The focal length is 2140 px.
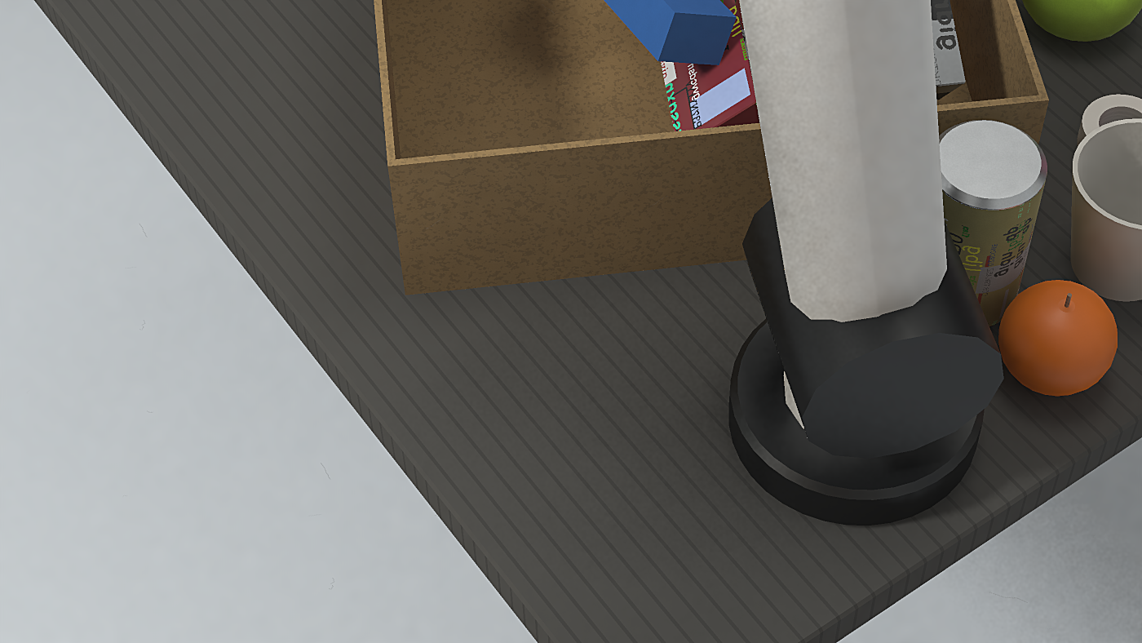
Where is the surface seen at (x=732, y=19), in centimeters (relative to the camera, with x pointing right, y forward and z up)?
(9.5, 125.9, 17.8)

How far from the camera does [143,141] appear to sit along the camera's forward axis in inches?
94.26

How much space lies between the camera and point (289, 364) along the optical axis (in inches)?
86.89

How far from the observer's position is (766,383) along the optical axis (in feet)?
3.982

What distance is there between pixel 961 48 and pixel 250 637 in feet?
3.159

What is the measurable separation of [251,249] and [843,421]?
0.409 meters

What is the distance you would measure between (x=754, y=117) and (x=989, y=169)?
0.474 feet

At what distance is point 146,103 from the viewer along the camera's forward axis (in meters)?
1.400

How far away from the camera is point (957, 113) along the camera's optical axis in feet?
4.016

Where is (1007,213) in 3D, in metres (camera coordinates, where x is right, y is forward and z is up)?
(0.242, 1.184, 0.060)

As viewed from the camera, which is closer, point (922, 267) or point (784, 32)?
point (784, 32)

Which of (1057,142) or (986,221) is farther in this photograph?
(1057,142)

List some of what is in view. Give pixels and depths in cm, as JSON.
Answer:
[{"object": "can", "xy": [991, 205], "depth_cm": 117.9}]

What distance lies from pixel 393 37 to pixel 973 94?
384 millimetres

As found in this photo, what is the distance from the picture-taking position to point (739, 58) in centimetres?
126.6

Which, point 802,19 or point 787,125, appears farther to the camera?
point 787,125

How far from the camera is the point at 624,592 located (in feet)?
3.855

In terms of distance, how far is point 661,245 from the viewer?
4.233 feet
